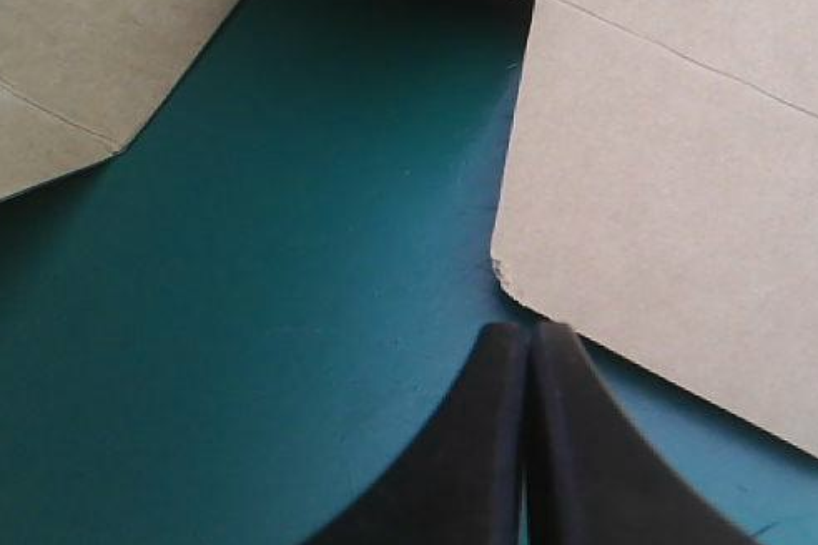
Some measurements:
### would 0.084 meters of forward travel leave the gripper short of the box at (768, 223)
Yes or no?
yes

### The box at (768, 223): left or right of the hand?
right

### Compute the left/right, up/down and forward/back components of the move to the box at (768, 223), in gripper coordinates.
0.076 meters to the right, then 0.033 meters down, then 0.127 meters forward

